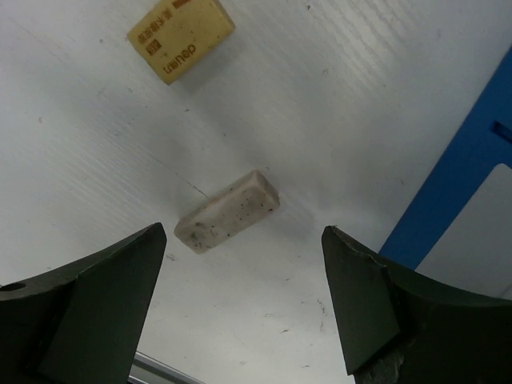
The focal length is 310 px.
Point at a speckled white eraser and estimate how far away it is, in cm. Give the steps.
Pixel: (228, 212)
Edges: (214, 195), (238, 232)
Span in pixels = √((238 - 214)² + (232 - 195)²) = 44 px
Physical span ≈ 2.2 cm
Depth = focal length × physical span / span in pixels = 310 × 2.2 / 44 = 15.5 cm
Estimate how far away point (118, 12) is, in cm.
11.5
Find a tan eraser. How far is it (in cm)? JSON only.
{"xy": [181, 38], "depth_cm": 10.8}
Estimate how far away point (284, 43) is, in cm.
11.8
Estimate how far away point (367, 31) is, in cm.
11.5
